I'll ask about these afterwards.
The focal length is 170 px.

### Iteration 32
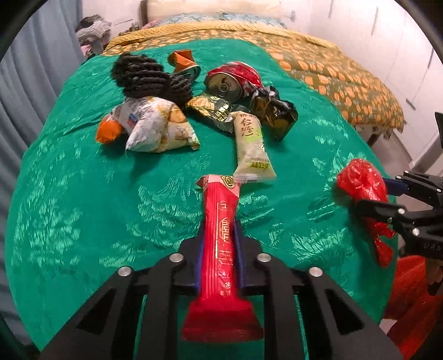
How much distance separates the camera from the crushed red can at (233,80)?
19.7 cm
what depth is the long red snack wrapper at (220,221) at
10.6 cm

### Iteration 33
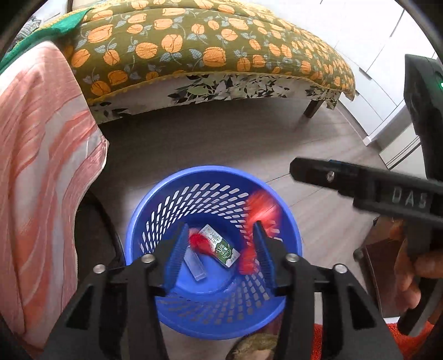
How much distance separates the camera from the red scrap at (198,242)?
38.6 cm
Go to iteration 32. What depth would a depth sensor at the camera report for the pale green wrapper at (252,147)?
14.7 cm
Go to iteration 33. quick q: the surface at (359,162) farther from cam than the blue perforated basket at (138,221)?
Yes
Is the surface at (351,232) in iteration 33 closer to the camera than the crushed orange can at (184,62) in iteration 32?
No
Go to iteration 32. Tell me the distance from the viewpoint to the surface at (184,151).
17.9 cm
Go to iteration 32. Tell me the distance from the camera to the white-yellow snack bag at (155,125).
14.2 cm
